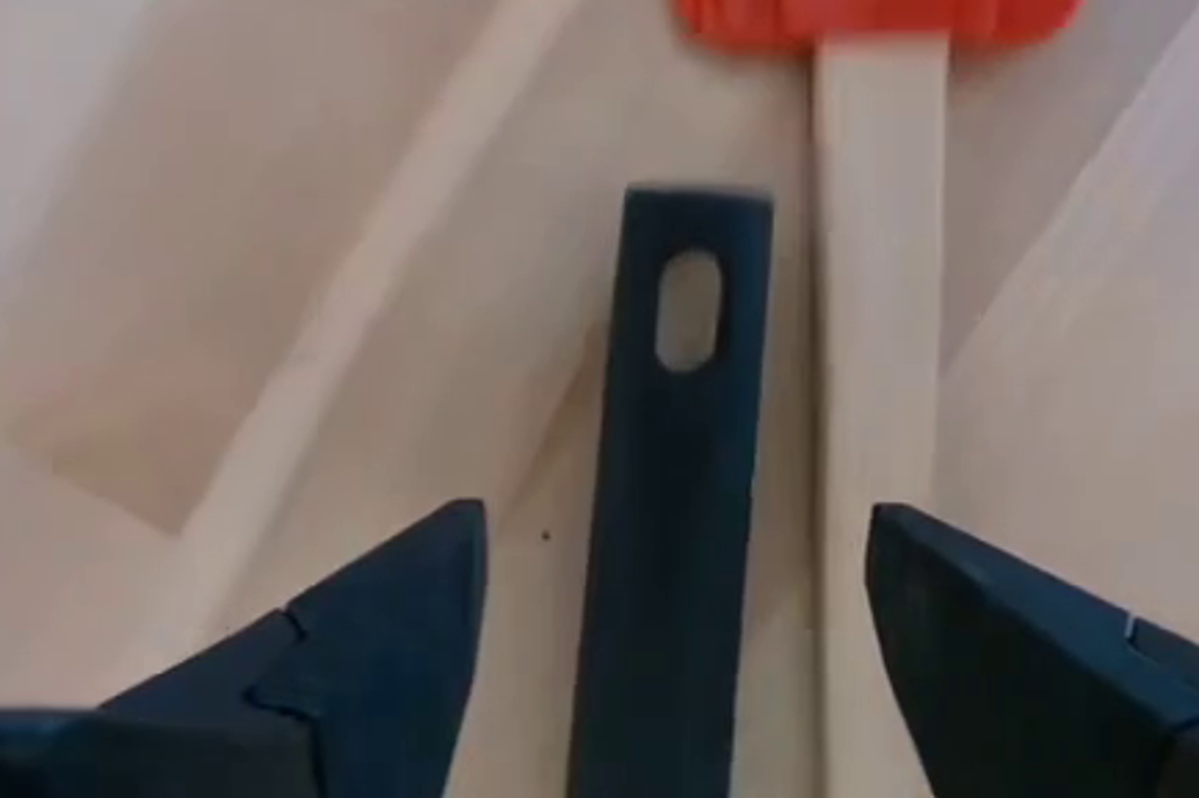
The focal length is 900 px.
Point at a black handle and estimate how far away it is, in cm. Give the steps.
Pixel: (653, 722)
Endpoints: (592, 527), (746, 540)
Size in the image = sqrt((746 - 592)^2 + (540 - 527)^2) = 155 px
True size: about 2.4 cm
Depth = focal length * true size / size in the image = 900 * 2.4 / 155 = 13.9 cm
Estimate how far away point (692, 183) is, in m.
0.142
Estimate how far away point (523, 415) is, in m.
0.148
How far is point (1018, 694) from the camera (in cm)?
7.4
